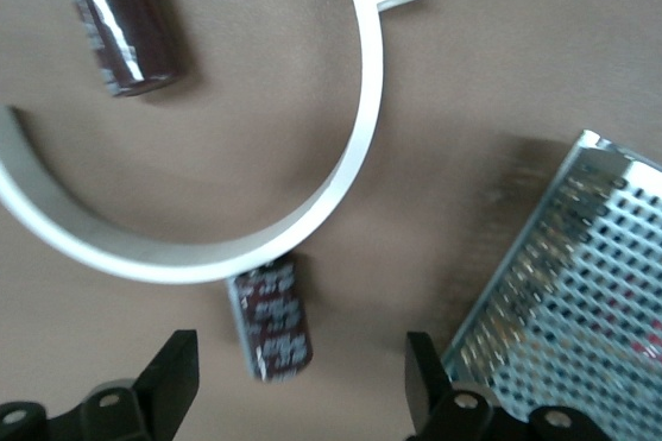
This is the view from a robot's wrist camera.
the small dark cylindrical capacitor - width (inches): 1.1
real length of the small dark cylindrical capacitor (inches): 1.9
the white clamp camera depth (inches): 8.0
